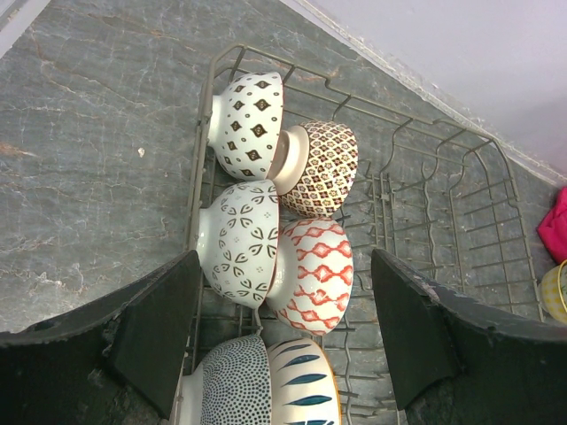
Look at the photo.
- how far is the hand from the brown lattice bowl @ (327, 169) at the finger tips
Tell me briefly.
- Looks like 19.2 centimetres.
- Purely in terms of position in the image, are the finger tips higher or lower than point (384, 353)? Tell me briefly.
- In the image, the finger tips appear higher than point (384, 353).
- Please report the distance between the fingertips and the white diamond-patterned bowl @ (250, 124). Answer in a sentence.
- The white diamond-patterned bowl @ (250, 124) is 18.2 centimetres away.
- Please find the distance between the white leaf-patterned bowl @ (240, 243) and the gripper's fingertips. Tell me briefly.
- Around 11.9 centimetres, I'd say.
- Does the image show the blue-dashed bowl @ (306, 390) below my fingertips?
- Yes.
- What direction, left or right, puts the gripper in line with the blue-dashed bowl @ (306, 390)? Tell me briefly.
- Easy: right.
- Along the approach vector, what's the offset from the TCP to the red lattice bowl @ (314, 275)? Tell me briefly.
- Roughly 6.3 centimetres ahead of the tips.
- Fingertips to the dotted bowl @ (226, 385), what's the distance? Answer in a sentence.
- I'd put it at 14.1 centimetres.
